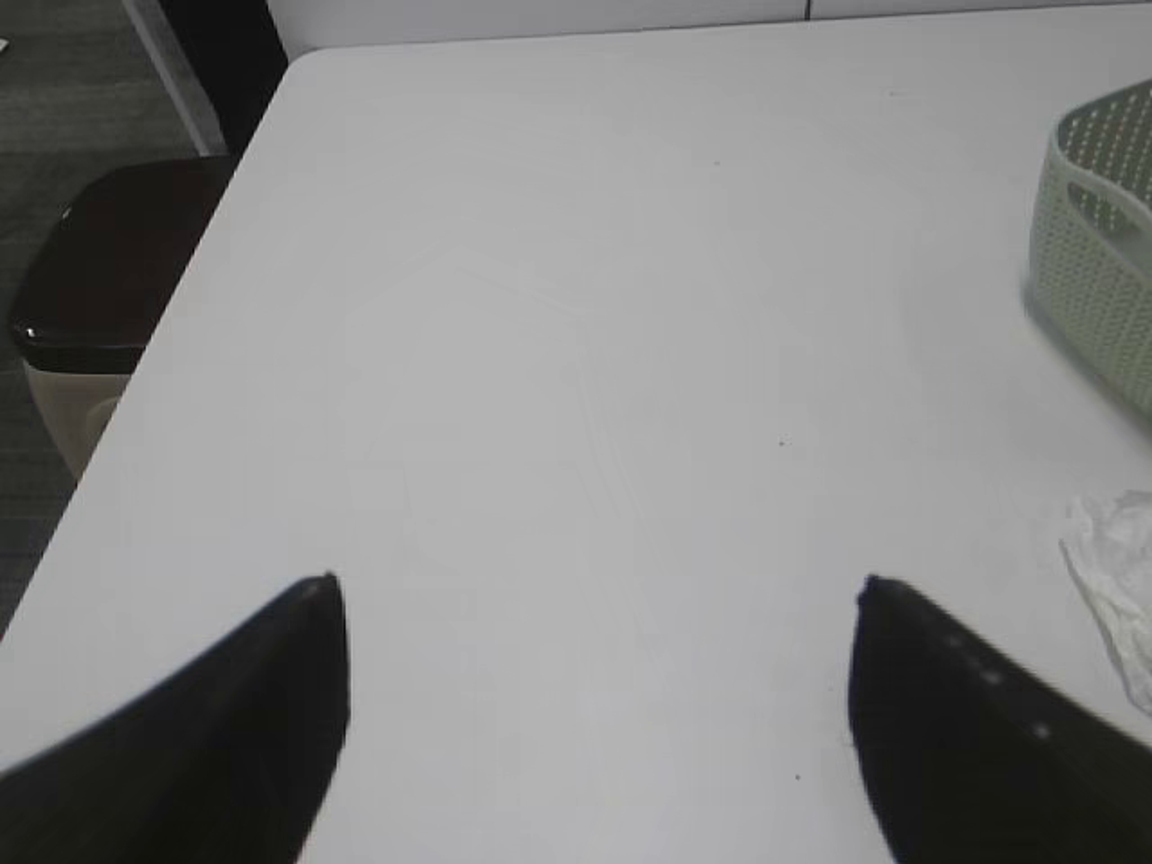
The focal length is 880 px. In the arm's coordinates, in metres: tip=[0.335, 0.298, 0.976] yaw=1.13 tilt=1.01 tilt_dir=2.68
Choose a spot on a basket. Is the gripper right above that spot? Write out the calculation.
Basket: pixel (1106, 297)
Spot straight below the gripper: below the picture
Gap right in the picture ~ 0.221 m
Gap up in the picture ~ 0.221 m
Picture right, in the arm's axes = (cos(yaw), sin(yaw)) = (cos(1.13), sin(1.13)) = (0.427, 0.904)
Picture up, in the arm's axes = (-sin(yaw), cos(yaw)) = (-0.904, 0.427)
Move = gap right * picture right + gap up * picture up = 0.221 * (0.427, 0.904) + 0.221 * (-0.904, 0.427) = (-0.105, 0.294) m
Target = tip + move = (0.335, 0.298) + (-0.105, 0.294) = (0.230, 0.592) m
Distance to move = sqrt((-0.105)**2 + 0.294**2) = 0.312 m
Lined up (within 0.02 m)? 0.312 >= 0.02, so no
